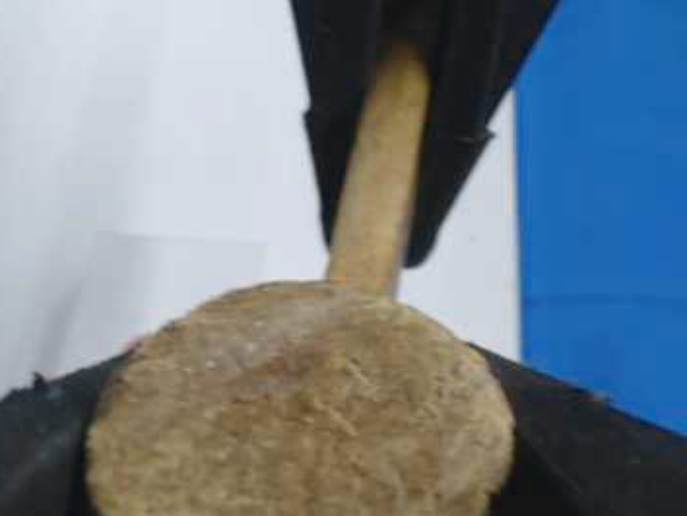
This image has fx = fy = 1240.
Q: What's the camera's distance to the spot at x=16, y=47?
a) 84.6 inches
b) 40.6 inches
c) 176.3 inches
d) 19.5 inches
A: d
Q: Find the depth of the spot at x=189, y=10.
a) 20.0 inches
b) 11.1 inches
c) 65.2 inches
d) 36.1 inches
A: a
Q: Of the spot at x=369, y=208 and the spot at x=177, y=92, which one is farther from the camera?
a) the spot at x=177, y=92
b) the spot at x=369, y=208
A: a
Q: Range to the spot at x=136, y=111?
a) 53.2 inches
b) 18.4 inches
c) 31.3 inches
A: b
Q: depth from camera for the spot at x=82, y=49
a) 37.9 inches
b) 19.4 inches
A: b
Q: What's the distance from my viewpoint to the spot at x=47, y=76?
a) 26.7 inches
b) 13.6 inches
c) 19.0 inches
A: c
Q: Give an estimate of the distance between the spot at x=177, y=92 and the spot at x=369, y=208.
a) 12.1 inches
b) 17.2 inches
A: a
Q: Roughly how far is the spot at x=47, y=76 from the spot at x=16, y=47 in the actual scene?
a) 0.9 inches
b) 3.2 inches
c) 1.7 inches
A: a
